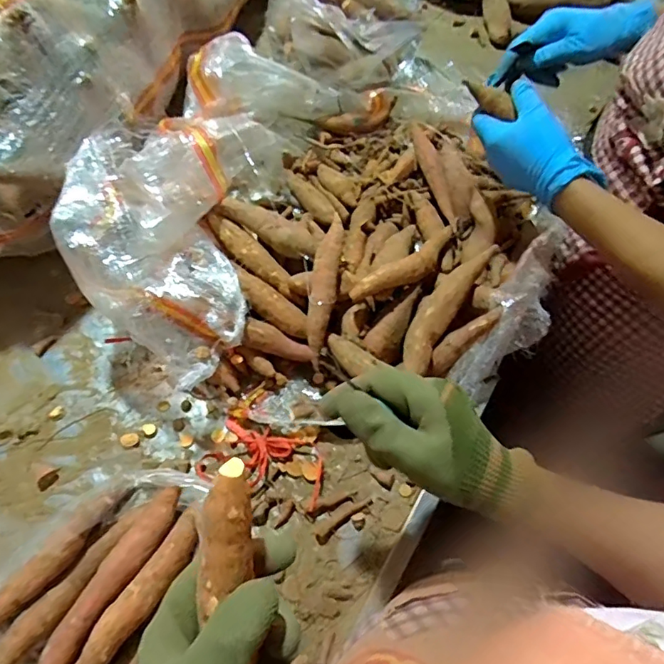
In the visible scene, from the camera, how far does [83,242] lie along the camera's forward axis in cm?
46.7

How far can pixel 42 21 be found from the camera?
0.503 metres

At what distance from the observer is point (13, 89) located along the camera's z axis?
48.7cm

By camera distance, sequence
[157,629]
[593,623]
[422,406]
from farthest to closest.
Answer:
[422,406], [157,629], [593,623]

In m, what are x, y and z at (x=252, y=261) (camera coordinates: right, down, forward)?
(-0.088, -0.078, 0.561)

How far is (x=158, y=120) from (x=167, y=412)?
0.358m

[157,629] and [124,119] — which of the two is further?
[124,119]

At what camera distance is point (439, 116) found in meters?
0.722

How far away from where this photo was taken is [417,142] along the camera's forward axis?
0.659 m

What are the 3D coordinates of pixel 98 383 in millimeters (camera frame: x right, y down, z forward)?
(-258, 57, 561)

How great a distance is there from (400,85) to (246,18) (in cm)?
31.9

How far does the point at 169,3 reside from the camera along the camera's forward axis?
62.7 centimetres

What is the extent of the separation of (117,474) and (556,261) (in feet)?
1.835

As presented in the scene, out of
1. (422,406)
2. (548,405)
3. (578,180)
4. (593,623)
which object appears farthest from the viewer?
(548,405)

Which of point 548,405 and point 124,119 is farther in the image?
point 548,405

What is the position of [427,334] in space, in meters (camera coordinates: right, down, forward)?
(0.097, 0.003, 0.520)

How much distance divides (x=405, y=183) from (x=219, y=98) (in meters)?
0.262

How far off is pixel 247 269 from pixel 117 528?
11.39 inches

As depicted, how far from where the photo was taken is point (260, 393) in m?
0.559

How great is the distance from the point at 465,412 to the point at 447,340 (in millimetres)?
188

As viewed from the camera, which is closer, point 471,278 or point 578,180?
point 578,180

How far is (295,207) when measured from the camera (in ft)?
2.197

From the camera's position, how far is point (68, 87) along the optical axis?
1.691 ft
